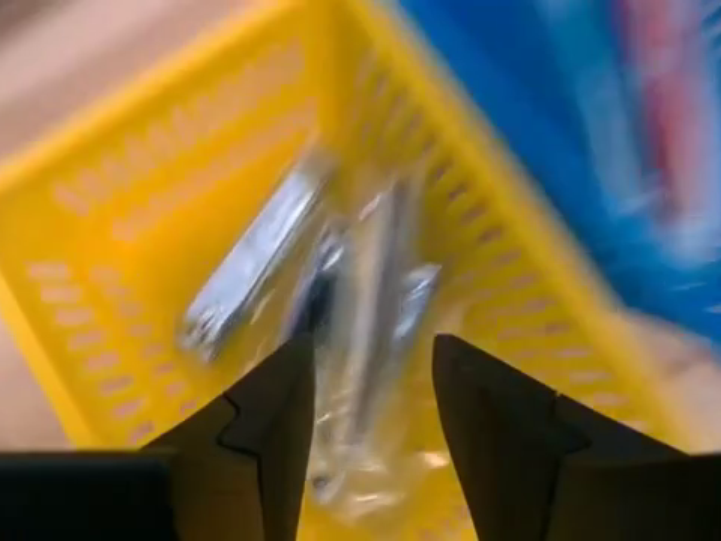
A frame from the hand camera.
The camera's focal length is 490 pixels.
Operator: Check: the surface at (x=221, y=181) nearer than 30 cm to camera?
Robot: yes
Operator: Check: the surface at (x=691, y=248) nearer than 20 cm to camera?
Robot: yes
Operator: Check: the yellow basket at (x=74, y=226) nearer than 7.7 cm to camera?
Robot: no
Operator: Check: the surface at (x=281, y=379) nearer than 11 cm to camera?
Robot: yes
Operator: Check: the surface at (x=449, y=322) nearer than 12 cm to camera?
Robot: no
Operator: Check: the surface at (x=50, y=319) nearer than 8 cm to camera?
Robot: no
